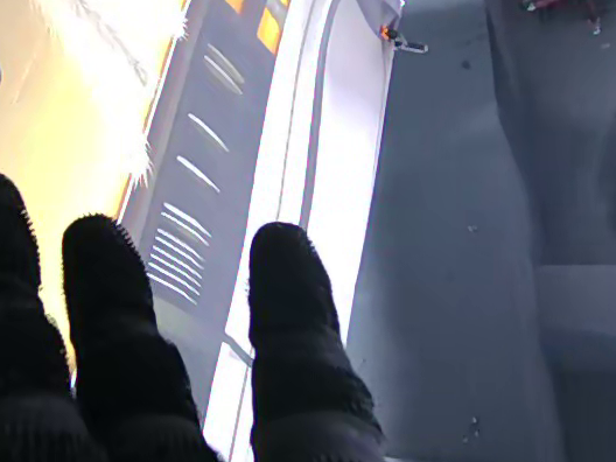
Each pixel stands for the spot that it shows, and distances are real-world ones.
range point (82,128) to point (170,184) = 6 inches
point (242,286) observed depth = 33 inches
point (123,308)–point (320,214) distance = 36 inches
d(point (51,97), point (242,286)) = 14 inches
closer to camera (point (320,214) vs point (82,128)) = point (82,128)
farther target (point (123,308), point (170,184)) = point (170,184)
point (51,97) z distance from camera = 23 inches
